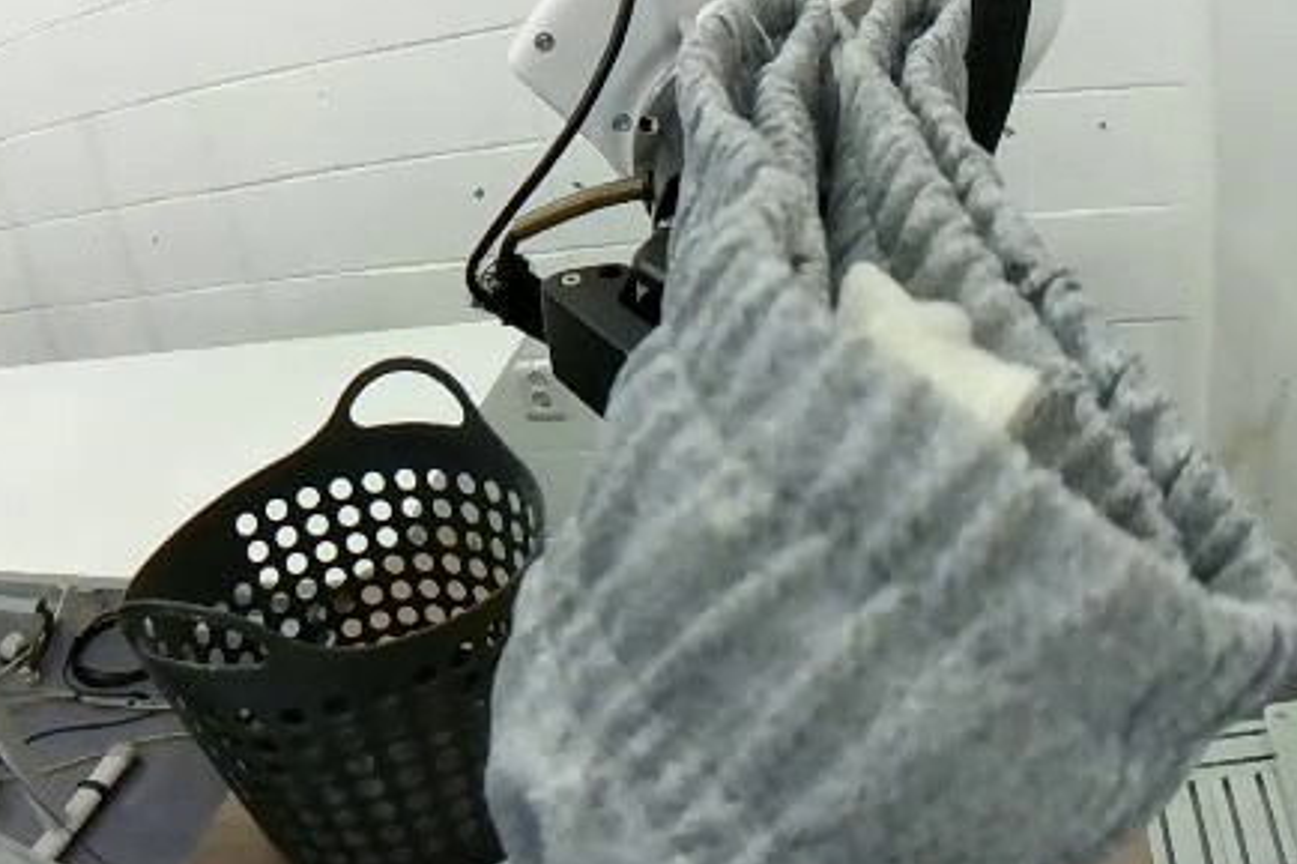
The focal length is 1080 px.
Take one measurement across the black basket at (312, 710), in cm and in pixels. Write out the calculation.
Physical span ~ 22.3 cm
Opposite edges: (226, 779), (543, 525)
Span in the image = sqrt((543 - 226)**2 + (779 - 525)**2) = 406 px
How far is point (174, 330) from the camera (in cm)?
214.9
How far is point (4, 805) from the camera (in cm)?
194.2
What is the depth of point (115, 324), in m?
2.183
